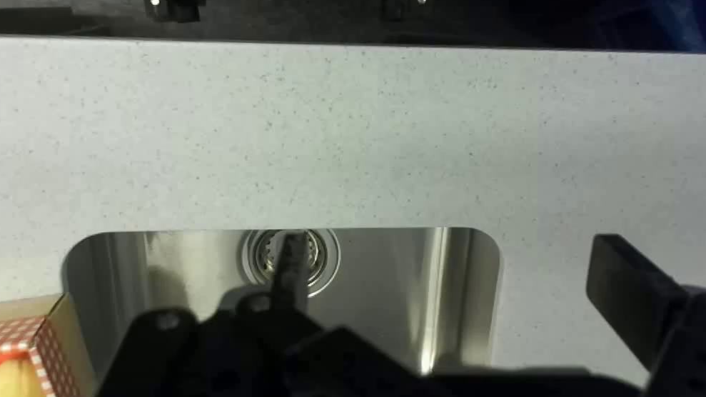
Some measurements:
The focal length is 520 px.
what is distance of the spot at pixel (602, 216) to the camera
Give it in metres. No need to be exact.
=> approximately 0.48 meters
Which of the spot at pixel (638, 127) and the spot at pixel (440, 252) is at the greater distance from the camera?
=> the spot at pixel (440, 252)
Estimate depth: the spot at pixel (433, 348). Give it in metres. No need to be exact.
=> approximately 0.67 meters
Given 0.7 meters, is the spot at pixel (399, 81) nearer the camera than that?
=> yep
camera to the spot at pixel (66, 205) distance pls
Give it in metres. No need to be exact.
=> approximately 0.41 meters
